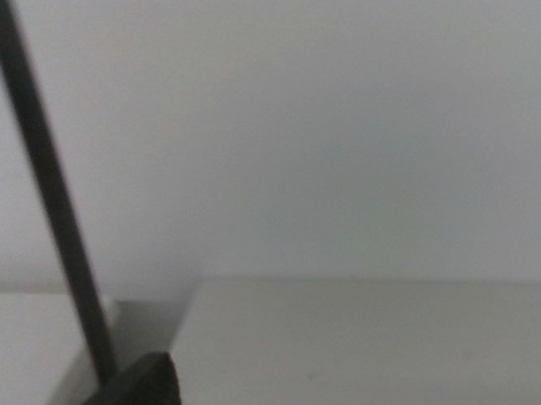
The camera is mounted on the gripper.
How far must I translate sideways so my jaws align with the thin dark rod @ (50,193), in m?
0.225 to the left
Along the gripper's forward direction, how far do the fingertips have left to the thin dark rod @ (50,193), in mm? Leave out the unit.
334
